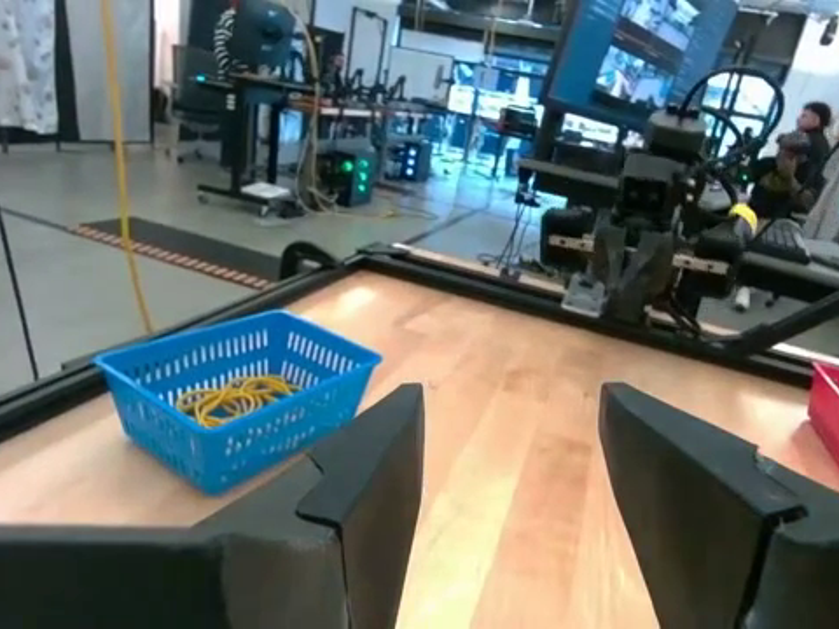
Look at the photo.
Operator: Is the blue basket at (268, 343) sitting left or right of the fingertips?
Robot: Left.
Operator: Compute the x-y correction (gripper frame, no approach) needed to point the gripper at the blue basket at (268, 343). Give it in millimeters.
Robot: Left 166 mm, down 117 mm.
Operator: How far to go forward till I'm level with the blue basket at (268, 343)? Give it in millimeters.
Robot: 324 mm.
